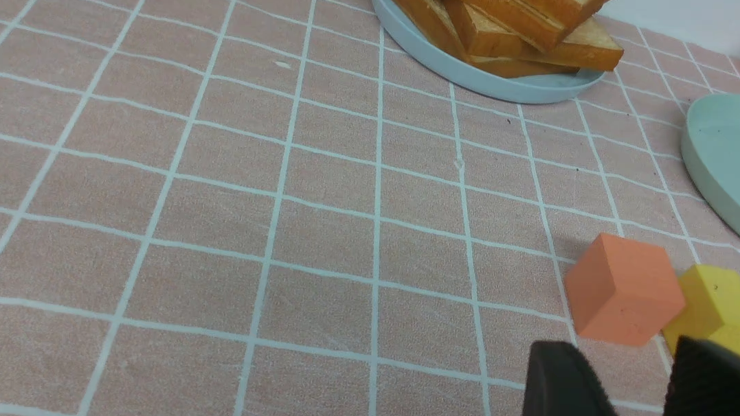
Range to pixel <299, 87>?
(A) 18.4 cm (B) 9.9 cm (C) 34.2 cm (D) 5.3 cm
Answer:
(C)
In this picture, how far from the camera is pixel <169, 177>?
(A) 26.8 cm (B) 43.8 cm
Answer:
(A)
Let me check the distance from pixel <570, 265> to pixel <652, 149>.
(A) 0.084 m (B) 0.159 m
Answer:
(B)
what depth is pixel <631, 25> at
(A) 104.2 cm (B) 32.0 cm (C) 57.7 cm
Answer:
(C)
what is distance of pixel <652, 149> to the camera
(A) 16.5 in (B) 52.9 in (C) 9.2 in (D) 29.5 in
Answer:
(A)
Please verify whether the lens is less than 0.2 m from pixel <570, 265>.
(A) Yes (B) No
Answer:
(B)
